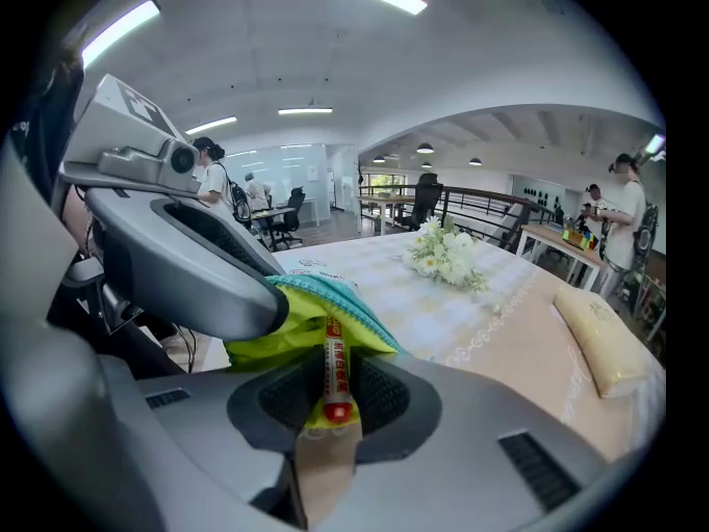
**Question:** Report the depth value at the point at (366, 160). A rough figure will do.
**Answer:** 4.5m

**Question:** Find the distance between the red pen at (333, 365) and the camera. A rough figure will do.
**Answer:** 0.1m

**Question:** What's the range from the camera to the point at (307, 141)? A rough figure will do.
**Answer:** 3.7m

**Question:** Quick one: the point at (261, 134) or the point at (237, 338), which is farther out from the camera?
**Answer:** the point at (261, 134)

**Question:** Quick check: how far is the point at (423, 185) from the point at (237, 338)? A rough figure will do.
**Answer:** 2.5m

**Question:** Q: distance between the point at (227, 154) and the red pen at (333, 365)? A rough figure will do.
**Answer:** 5.2m

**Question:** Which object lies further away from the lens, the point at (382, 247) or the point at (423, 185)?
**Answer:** the point at (423, 185)

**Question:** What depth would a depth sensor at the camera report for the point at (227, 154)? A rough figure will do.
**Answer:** 3.1m

